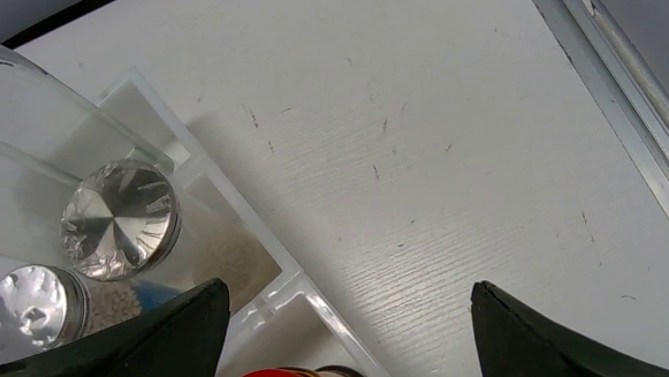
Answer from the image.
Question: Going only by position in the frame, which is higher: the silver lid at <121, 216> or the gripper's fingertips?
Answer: the silver lid at <121, 216>

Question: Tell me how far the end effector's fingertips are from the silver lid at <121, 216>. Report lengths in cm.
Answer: approximately 16.0 centimeters

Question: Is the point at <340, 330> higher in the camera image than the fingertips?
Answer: no

